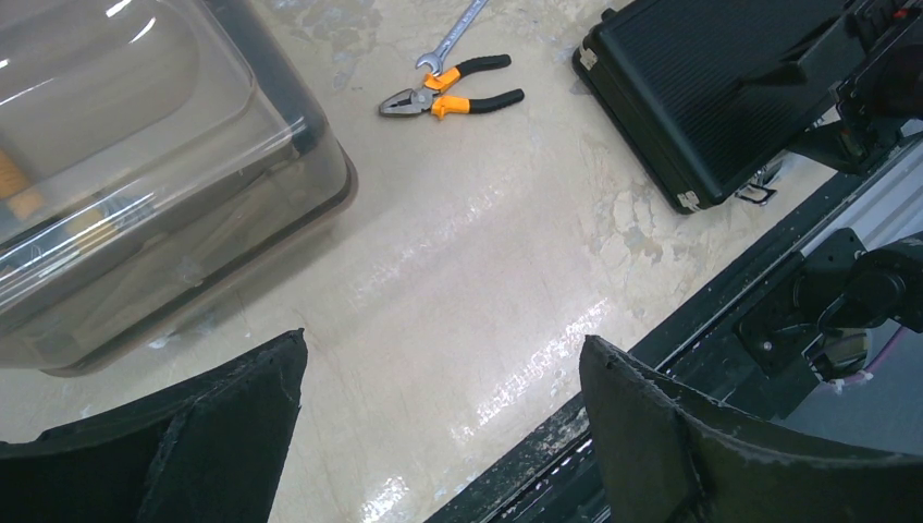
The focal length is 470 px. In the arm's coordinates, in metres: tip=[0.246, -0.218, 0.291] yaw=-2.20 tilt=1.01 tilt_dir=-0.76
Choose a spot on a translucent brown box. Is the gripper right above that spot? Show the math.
Translucent brown box: pixel (142, 163)
Spot straight below the gripper: (396, 340)
Offset right in the image ≈ -0.122 m
Offset up in the image ≈ 0.074 m
Image right, in the arm's axes = (cos(yaw), sin(yaw)) = (cos(-2.20), sin(-2.20)) = (-0.589, -0.808)
Image up, in the arm's axes = (-sin(yaw), cos(yaw)) = (0.808, -0.589)
Move = offset right · image right + offset up · image up = -0.122 · (-0.589, -0.808) + 0.074 · (0.808, -0.589) = (0.132, 0.055) m
Goal = tip + move = (0.246, -0.218) + (0.132, 0.055) = (0.378, -0.163) m
Distance to move = √(0.132² + 0.055²) = 0.143 m
Lined up (within 0.02 m)? 0.143 ≥ 0.02, so no
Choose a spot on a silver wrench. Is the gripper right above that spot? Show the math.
Silver wrench: pixel (452, 33)
Spot straight below the gripper: (396, 340)
Offset right in the image ≈ 0.046 m
Offset up in the image ≈ 0.300 m
Image right, in the arm's axes = (cos(yaw), sin(yaw)) = (cos(-2.20), sin(-2.20)) = (-0.589, -0.808)
Image up, in the arm's axes = (-sin(yaw), cos(yaw)) = (0.808, -0.589)
Move = offset right · image right + offset up · image up = 0.046 · (-0.589, -0.808) + 0.300 · (0.808, -0.589) = (0.215, -0.214) m
Goal = tip + move = (0.246, -0.218) + (0.215, -0.214) = (0.461, -0.432) m
Distance to move = √(0.215² + (-0.214)²) = 0.303 m
Lined up (within 0.02 m)? 0.303 ≥ 0.02, so no
